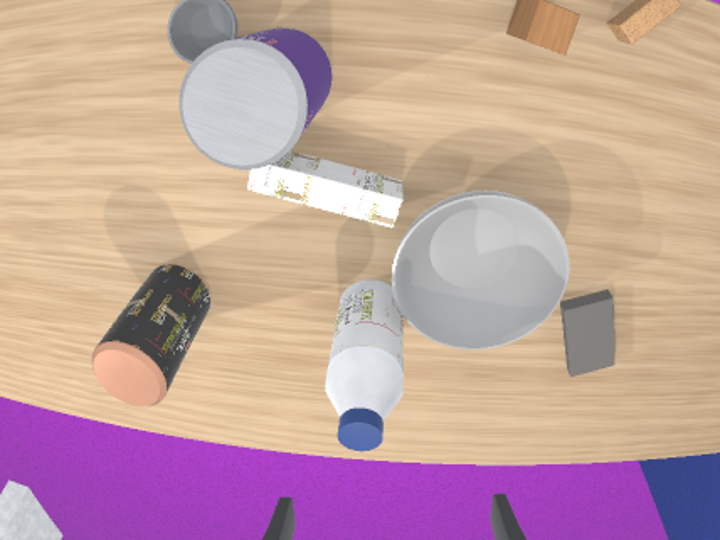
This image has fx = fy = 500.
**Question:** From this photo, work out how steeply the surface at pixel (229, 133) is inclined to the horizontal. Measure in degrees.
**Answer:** 0 deg.

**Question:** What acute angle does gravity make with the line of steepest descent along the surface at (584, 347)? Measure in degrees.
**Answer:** 90 deg.

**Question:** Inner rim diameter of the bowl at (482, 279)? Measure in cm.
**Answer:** 13.2 cm.

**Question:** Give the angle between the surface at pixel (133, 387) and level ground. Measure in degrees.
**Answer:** 0 deg.

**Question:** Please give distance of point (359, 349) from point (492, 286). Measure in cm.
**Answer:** 13.9 cm.

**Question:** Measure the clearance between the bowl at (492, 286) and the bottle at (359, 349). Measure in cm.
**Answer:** 1.0 cm.

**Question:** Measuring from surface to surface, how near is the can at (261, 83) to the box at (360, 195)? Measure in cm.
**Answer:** 1.8 cm.

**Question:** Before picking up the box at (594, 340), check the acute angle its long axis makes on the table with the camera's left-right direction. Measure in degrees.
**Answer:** 72 deg.

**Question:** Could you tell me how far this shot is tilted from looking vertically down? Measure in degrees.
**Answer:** 31 deg.

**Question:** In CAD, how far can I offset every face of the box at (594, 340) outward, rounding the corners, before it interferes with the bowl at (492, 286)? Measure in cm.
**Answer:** 4.1 cm.

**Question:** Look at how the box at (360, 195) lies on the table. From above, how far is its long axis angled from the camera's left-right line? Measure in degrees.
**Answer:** 14 deg.

